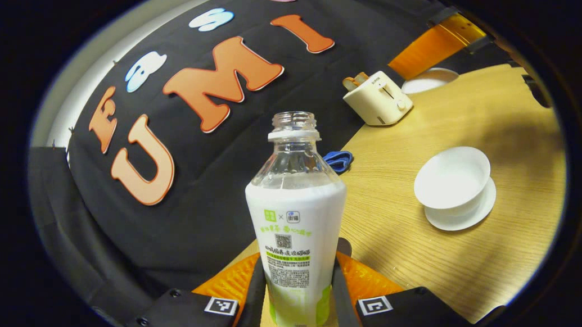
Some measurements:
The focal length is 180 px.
Input: Give me the depth of point [320, 115]. (Unit: centimetres)
Output: Close to 60 cm.
Input: How far is point [189, 278] from where the picture was taken (centimetres)?
Output: The camera is 50 cm from point [189, 278].
Input: Tell me if point [154, 108] is nearer to the camera than 80 cm.
Output: yes
Input: What's the depth of point [291, 165] in this frame (centimetres)?
Output: Approximately 9 cm.
